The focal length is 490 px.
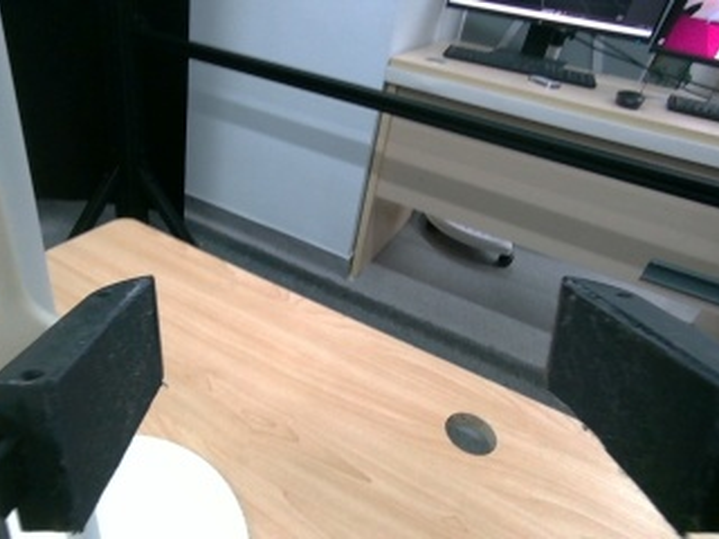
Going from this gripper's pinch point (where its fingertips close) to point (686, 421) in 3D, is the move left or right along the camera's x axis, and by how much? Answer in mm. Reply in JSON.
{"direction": "right", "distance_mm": 47}

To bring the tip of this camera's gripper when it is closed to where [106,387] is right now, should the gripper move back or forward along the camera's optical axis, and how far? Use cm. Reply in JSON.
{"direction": "back", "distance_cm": 3.8}

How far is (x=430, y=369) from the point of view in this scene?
1.794ft

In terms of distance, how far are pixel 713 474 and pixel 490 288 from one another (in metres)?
1.80

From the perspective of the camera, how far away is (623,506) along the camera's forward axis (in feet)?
1.47

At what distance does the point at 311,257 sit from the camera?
174.9 centimetres

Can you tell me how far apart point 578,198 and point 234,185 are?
3.705ft

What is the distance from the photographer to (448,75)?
4.217ft

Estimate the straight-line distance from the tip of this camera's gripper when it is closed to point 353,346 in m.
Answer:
0.45

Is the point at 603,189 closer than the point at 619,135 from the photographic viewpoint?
No

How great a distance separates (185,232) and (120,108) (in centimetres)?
41.7

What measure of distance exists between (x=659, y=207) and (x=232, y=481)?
1.24 m

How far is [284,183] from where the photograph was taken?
1.67m

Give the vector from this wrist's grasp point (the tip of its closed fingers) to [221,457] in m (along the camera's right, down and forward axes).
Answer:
(-0.116, 0.153, 0.292)

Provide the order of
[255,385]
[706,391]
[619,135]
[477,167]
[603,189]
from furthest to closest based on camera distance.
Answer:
[477,167] > [603,189] > [619,135] > [255,385] > [706,391]

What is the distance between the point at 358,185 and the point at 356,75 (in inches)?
13.00

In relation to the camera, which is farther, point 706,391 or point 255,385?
point 255,385

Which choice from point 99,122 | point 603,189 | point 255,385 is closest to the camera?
point 255,385

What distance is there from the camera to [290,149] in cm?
160.5

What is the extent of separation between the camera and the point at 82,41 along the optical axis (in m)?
1.45

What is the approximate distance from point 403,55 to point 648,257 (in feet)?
2.75

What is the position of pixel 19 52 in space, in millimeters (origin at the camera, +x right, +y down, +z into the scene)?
(-975, -623, 1303)

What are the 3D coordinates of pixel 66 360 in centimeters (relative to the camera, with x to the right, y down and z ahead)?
(-4.1, 1.3, 6.5)

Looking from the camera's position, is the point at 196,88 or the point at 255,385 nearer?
the point at 255,385

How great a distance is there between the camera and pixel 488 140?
1.05 metres

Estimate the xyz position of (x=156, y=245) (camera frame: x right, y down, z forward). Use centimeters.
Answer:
(-27.9, -3.2, 64.7)

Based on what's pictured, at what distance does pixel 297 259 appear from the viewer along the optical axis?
1.75 metres
